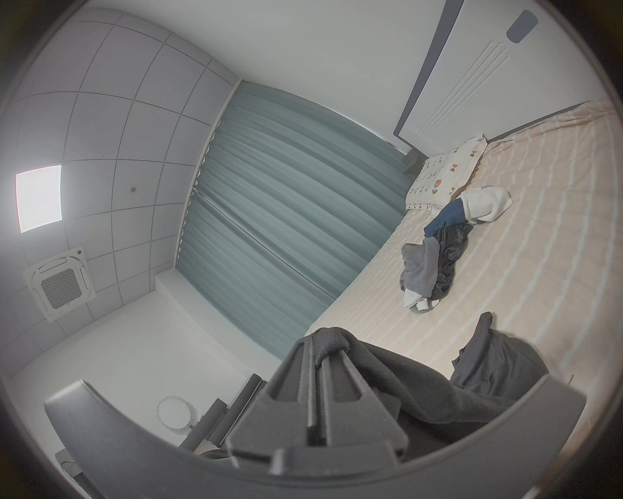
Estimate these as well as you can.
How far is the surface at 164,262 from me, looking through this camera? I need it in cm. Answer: 244.2 cm
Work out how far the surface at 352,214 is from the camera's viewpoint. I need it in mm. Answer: 1663 mm
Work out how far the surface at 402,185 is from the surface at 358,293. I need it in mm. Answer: 1136 mm
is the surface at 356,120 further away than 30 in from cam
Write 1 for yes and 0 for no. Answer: 1
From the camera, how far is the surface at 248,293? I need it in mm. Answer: 2334 mm
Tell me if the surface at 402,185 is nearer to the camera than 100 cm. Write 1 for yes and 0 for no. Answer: 0
